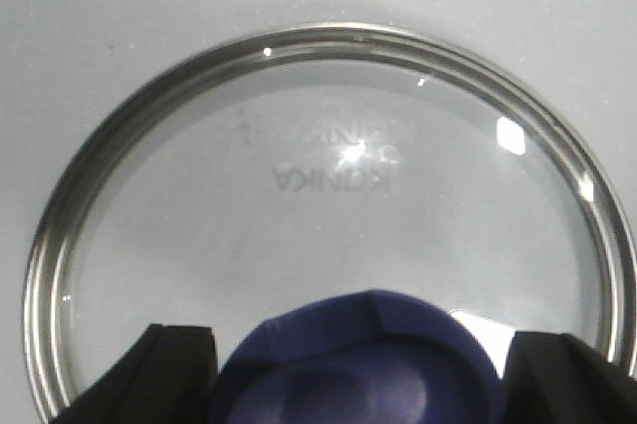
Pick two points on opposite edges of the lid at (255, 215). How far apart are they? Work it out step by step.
True span: about 16.3 cm
Edges: (36, 234), (606, 185)
Span in the image = sqrt((606 - 36)^2 + (234 - 185)^2) = 572 px
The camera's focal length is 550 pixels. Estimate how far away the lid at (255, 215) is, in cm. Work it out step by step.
Depth = focal length * true span / span in the image = 550 * 16.3 / 572 = 15.7 cm
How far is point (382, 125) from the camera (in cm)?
15.7
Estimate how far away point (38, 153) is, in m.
0.152
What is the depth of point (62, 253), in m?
0.156
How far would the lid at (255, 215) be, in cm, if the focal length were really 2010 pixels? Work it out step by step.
Depth = focal length * true span / span in the image = 2010 * 16.3 / 572 = 57.3 cm
